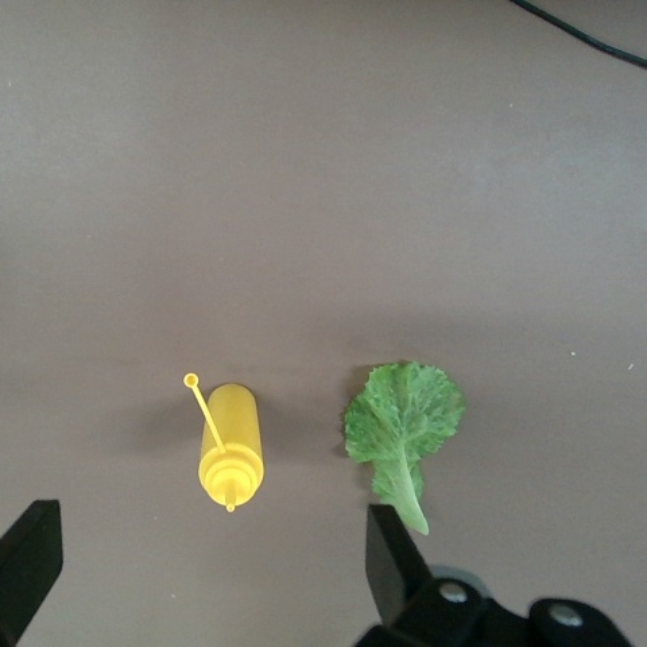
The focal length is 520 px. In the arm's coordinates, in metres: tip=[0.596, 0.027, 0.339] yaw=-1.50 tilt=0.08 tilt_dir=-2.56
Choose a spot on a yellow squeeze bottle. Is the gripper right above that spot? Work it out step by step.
Yellow squeeze bottle: at (232, 464)
Going straight down, the gripper lands at: (223, 322)
Error right in the image ≈ 0.006 m
Error up in the image ≈ -0.075 m
Image right, in the arm's axes = (cos(yaw), sin(yaw)) = (cos(-1.50), sin(-1.50)) = (0.071, -0.997)
Image up, in the arm's axes = (-sin(yaw), cos(yaw)) = (0.997, 0.071)
Move = error right × image right + error up × image up = 0.006 × (0.071, -0.997) + (-0.075) × (0.997, 0.071) = (-0.074, -0.011) m
Target = tip + move = (0.596, 0.027) + (-0.074, -0.011) = (0.522, 0.016) m
Length of the move = √((-0.074)² + (-0.011)²) = 0.075 m
Lined up (within 0.02 m)? 0.075 ≥ 0.02, so no
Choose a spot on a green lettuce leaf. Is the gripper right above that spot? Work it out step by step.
Green lettuce leaf: at (409, 407)
Going straight down, the gripper lands at: (223, 322)
Error right in the image ≈ 0.178 m
Error up in the image ≈ -0.084 m
Image right, in the arm's axes = (cos(yaw), sin(yaw)) = (cos(-1.50), sin(-1.50)) = (0.071, -0.997)
Image up, in the arm's axes = (-sin(yaw), cos(yaw)) = (0.997, 0.071)
Move = error right × image right + error up × image up = 0.178 × (0.071, -0.997) + (-0.084) × (0.997, 0.071) = (-0.071, -0.183) m
Target = tip + move = (0.596, 0.027) + (-0.071, -0.183) = (0.525, -0.156) m
Length of the move = √((-0.071)² + (-0.183)²) = 0.196 m
Lined up (within 0.02 m)? 0.196 ≥ 0.02, so no
